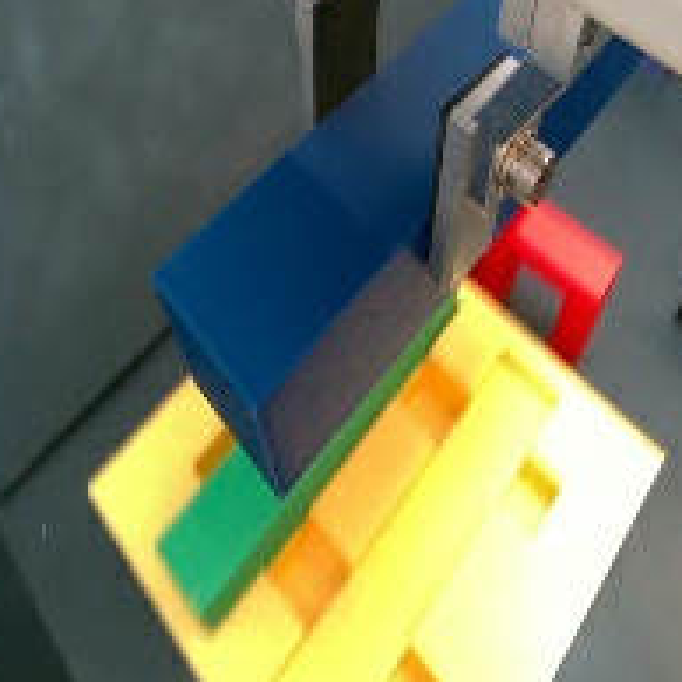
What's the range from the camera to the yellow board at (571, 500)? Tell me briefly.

Measured from the camera, the yellow board at (571, 500) is 29.6 cm away.

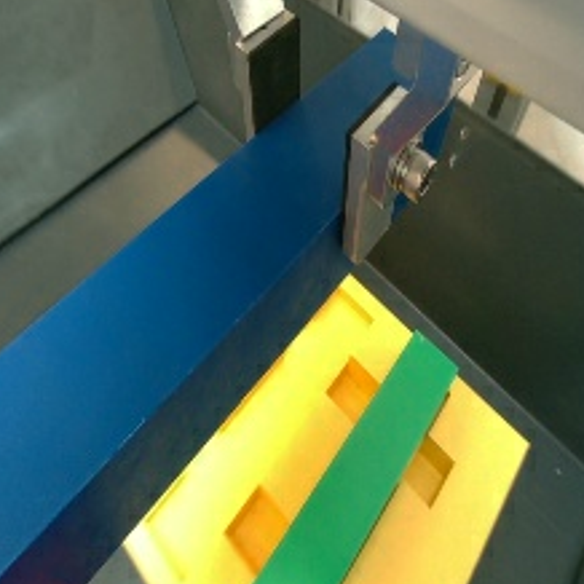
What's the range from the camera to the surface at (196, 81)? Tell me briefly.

Measured from the camera, the surface at (196, 81) is 52.7 cm away.

